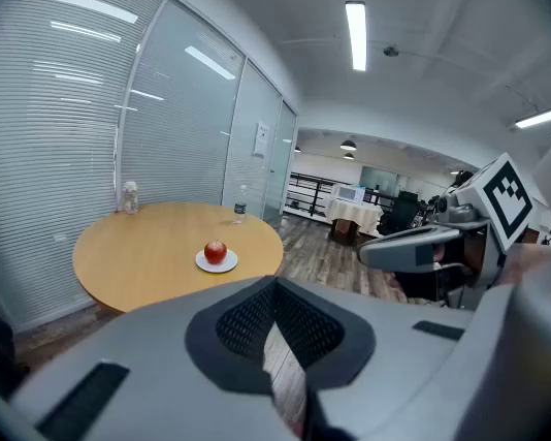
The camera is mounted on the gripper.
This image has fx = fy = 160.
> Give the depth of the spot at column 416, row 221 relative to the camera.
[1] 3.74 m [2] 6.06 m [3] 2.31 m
[3] 2.31 m
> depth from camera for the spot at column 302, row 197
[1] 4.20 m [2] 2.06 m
[1] 4.20 m
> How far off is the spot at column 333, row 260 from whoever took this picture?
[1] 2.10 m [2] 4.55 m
[1] 2.10 m
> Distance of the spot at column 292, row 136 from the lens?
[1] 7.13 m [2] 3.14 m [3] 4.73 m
[2] 3.14 m
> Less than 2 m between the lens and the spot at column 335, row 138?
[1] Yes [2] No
[2] No
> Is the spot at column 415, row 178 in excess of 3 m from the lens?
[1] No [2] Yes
[2] Yes
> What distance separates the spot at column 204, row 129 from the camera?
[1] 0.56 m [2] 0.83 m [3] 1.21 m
[3] 1.21 m
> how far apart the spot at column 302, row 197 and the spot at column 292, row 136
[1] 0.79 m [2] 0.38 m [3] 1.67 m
[3] 1.67 m
